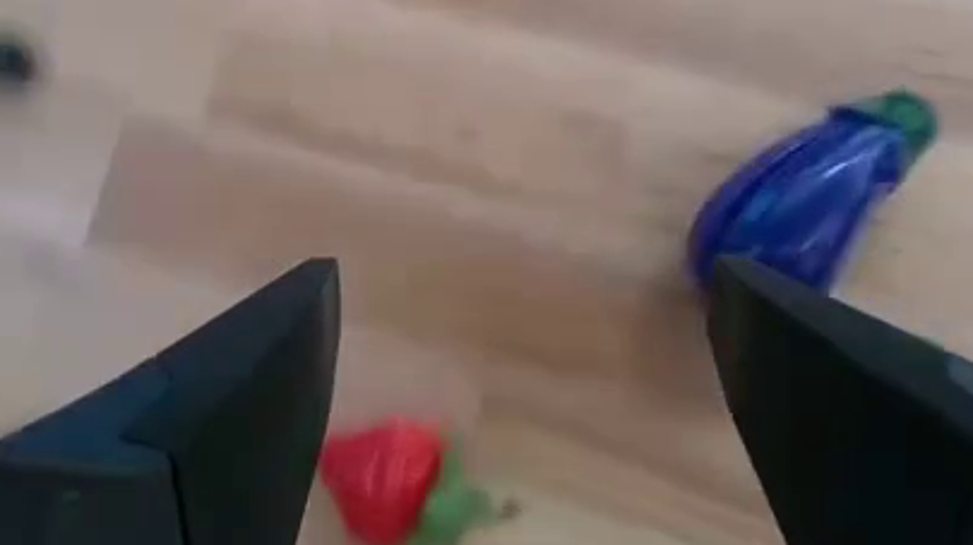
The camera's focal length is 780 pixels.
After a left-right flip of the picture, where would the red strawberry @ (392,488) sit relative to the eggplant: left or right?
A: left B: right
B
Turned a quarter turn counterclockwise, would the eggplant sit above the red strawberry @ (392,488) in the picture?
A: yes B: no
A
